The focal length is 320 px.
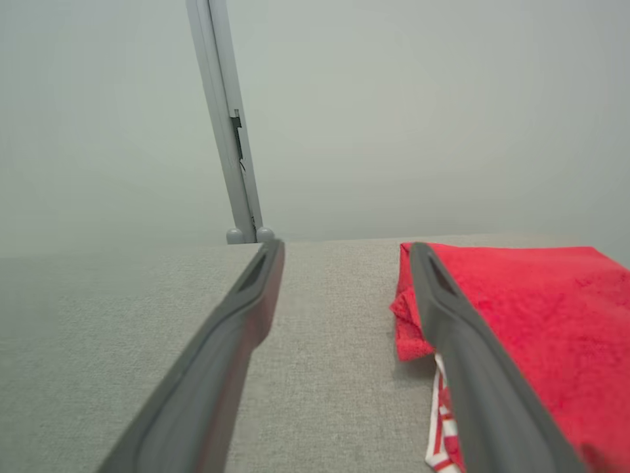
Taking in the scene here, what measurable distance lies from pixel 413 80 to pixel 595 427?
571mm

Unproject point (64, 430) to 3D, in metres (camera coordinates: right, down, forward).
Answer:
(-0.166, 0.129, 0.226)

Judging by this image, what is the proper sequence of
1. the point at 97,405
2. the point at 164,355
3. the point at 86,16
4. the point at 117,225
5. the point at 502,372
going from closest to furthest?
the point at 502,372, the point at 97,405, the point at 164,355, the point at 86,16, the point at 117,225

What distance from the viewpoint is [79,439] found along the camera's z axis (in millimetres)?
219

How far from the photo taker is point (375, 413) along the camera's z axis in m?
0.210

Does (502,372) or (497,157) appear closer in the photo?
(502,372)

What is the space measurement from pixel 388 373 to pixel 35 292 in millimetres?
398

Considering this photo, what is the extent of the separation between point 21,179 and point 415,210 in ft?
2.877

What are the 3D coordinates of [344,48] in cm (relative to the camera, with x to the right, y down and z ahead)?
(5.3, -33.1, 55.9)

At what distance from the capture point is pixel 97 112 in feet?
2.196

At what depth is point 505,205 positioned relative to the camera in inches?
25.79

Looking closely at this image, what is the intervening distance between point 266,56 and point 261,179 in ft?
0.771

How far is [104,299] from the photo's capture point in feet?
1.165

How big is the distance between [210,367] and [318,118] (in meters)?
0.612

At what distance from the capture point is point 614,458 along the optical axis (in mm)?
139

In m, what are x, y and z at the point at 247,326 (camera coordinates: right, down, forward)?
(-0.016, 0.022, 0.080)

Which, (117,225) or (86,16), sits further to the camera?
(117,225)

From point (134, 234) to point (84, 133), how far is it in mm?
234

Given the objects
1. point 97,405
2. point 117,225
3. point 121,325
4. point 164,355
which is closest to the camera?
point 97,405

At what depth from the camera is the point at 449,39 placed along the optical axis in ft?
1.732

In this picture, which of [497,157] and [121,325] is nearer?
[121,325]

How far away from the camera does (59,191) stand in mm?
769

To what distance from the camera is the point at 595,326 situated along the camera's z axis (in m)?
0.178
